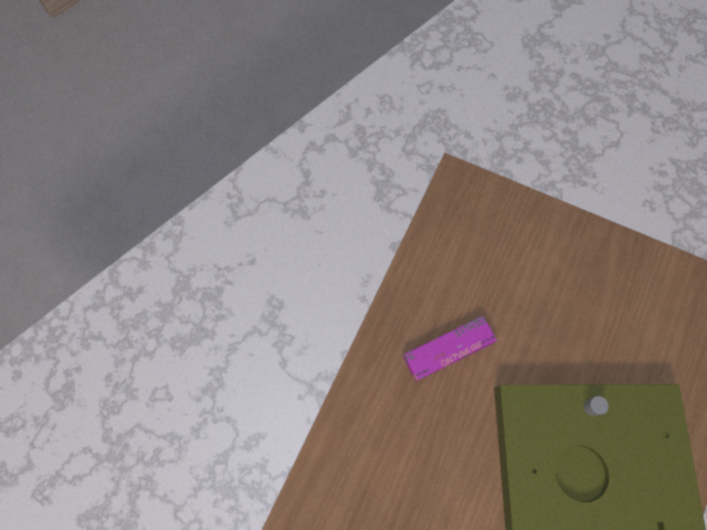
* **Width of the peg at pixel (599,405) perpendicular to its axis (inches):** 0.6
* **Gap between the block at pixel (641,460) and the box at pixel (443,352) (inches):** 1.6
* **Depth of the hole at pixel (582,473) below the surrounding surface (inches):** 0.4
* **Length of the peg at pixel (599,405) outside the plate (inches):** 0.7
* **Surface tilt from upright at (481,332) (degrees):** 90
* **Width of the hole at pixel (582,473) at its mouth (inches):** 2.0
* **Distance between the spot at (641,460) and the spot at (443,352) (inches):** 8.0
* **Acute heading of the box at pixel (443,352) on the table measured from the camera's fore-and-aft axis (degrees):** 64
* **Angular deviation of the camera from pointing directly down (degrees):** 19
